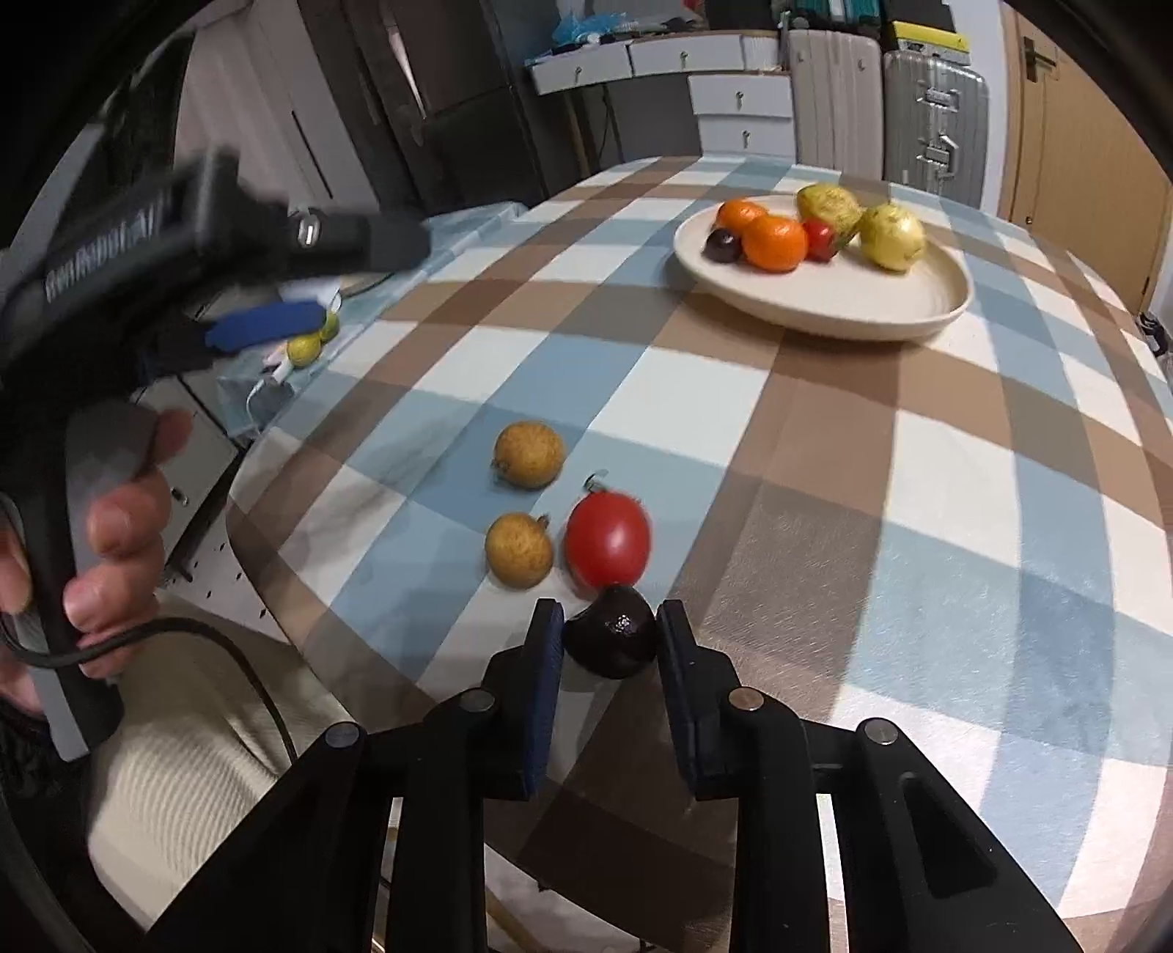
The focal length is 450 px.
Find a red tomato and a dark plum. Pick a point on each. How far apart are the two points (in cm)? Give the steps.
Red tomato: pixel (607, 539), depth ≈ 13.9 cm
Dark plum: pixel (613, 640), depth ≈ 11.3 cm
Gap in the image plane ≈ 2.4 cm
Depth gap = 13.9 - 11.3 = 2.6 cm
Straight-line distance = sqrt(gap in the image plane^2 + depth gap^2) = sqrt(2.4^2 + 2.6^2) = 3.5 cm
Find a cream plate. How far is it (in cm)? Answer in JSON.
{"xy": [880, 308], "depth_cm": 21.3}
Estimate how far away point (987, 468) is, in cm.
14.5
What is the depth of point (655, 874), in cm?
9.7
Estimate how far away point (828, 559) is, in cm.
14.3
